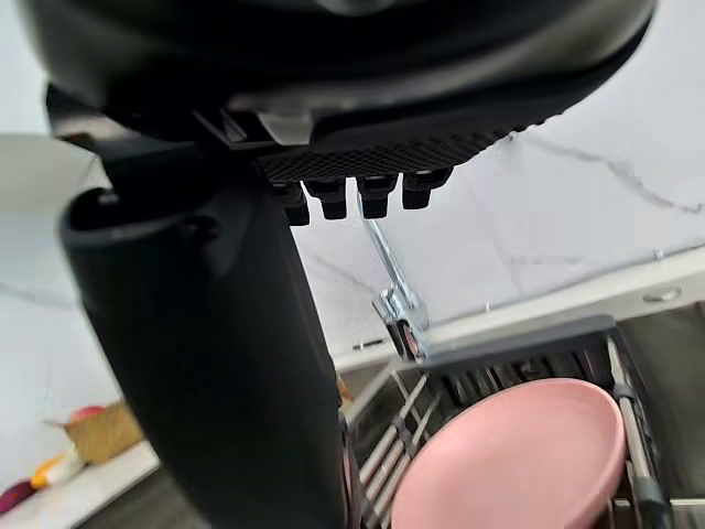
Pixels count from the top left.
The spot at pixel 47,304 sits 34.2 inches from the camera.
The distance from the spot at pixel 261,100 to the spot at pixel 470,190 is 18.0 inches.
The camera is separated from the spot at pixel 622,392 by 10.2 inches.
